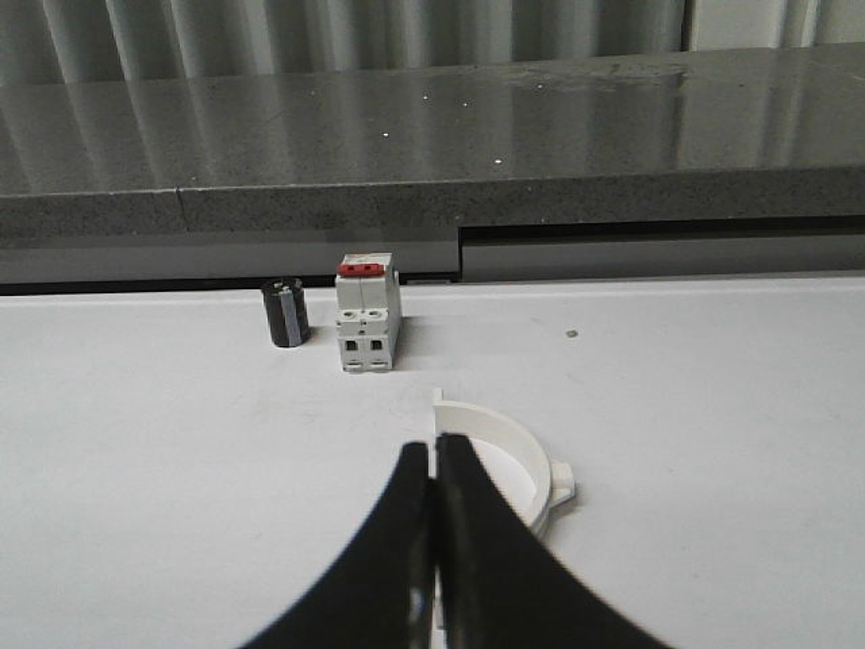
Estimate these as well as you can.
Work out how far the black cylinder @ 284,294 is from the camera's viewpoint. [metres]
0.486 metres

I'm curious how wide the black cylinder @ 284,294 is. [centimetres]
2.9 centimetres

